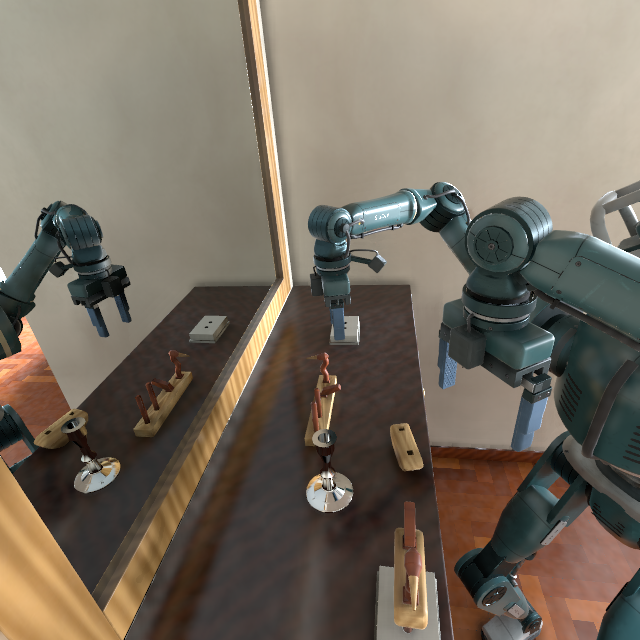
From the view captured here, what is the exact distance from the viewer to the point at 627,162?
4.072ft

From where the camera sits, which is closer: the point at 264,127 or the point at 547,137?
the point at 264,127

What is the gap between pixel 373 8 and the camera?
1143 mm

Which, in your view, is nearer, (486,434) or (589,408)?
(589,408)

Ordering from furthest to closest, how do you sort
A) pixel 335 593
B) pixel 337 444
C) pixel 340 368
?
pixel 340 368 > pixel 337 444 > pixel 335 593

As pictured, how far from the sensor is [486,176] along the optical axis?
131.7cm

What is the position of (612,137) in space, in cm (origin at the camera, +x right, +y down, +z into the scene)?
(88.3, -55.1, 121.5)

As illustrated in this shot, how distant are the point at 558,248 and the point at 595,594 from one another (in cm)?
164.3

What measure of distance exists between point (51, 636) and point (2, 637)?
0.193 ft

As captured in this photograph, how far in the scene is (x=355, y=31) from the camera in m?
1.176

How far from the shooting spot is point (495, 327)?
1.287 ft

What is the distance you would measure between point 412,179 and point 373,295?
16.43 inches

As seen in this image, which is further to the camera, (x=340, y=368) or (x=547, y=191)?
(x=547, y=191)

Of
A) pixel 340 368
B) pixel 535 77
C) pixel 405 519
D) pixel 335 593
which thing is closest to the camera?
pixel 405 519

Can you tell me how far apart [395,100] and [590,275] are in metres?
1.128

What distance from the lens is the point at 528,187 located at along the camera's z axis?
1.315 metres

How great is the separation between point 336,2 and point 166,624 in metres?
1.487

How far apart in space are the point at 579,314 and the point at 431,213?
543 millimetres

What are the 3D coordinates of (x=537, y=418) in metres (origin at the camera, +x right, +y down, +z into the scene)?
(0.220, 0.100, 0.407)

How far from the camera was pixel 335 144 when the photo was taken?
1334 millimetres

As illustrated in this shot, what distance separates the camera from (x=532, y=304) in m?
0.382

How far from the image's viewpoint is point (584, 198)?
1308mm

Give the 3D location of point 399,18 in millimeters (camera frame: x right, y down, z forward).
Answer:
(227, -859, 1146)
